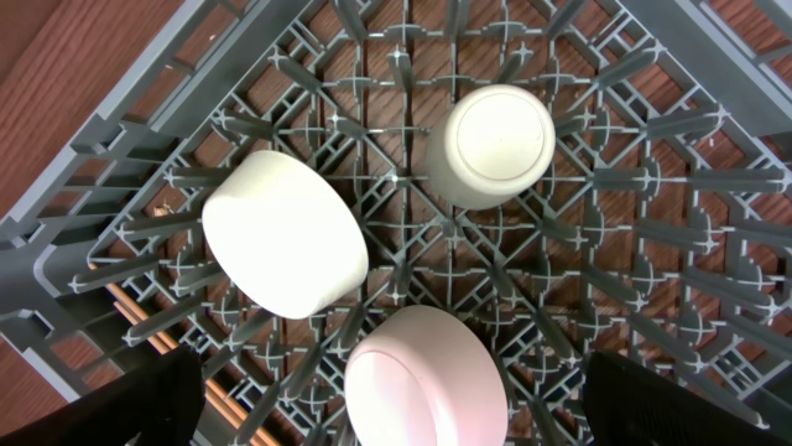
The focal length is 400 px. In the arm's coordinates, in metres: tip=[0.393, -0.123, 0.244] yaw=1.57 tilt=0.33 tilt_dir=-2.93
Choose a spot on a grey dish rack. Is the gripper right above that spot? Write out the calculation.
Grey dish rack: pixel (472, 264)
Where the gripper would land: (415, 232)
Offset right in the picture ≈ 0.047 m
Offset up in the picture ≈ -0.026 m
Picture right, in the arm's axes = (cos(yaw), sin(yaw)) = (cos(1.57), sin(1.57)) = (0.001, 1.000)
Picture up, in the arm's axes = (-sin(yaw), cos(yaw)) = (-1.000, 0.001)
Move = offset right * picture right + offset up * picture up = 0.047 * (0.001, 1.000) + (-0.026) * (-1.000, 0.001) = (0.026, 0.047) m
Goal = tip + move = (0.393, -0.123) + (0.026, 0.047) = (0.419, -0.076) m
Distance to move = sqrt(0.026^2 + 0.047^2) = 0.054 m
Lined up (within 0.02 m)? 0.054 >= 0.02, so no
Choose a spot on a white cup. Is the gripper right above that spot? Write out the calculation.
White cup: pixel (285, 237)
Where the gripper would land: (415, 232)
Offset right in the picture ≈ -0.073 m
Offset up in the picture ≈ 0.011 m
Picture right, in the arm's axes = (cos(yaw), sin(yaw)) = (cos(1.57), sin(1.57)) = (0.001, 1.000)
Picture up, in the arm's axes = (-sin(yaw), cos(yaw)) = (-1.000, 0.001)
Move = offset right * picture right + offset up * picture up = -0.073 * (0.001, 1.000) + 0.011 * (-1.000, 0.001) = (-0.011, -0.073) m
Goal = tip + move = (0.393, -0.123) + (-0.011, -0.073) = (0.382, -0.196) m
Distance to move = sqrt((-0.011)^2 + (-0.073)^2) = 0.074 m
Lined up (within 0.02 m)? 0.074 >= 0.02, so no
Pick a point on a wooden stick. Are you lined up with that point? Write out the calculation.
Wooden stick: pixel (128, 307)
Where the gripper would land: (415, 232)
Offset right in the picture ≈ -0.255 m
Offset up in the picture ≈ -0.070 m
Picture right, in the arm's axes = (cos(yaw), sin(yaw)) = (cos(1.57), sin(1.57)) = (0.001, 1.000)
Picture up, in the arm's axes = (-sin(yaw), cos(yaw)) = (-1.000, 0.001)
Move = offset right * picture right + offset up * picture up = -0.255 * (0.001, 1.000) + (-0.070) * (-1.000, 0.001) = (0.070, -0.255) m
Goal = tip + move = (0.393, -0.123) + (0.070, -0.255) = (0.463, -0.378) m
Distance to move = sqrt(0.070^2 + (-0.255)^2) = 0.264 m
Lined up (within 0.02 m)? 0.264 >= 0.02, so no
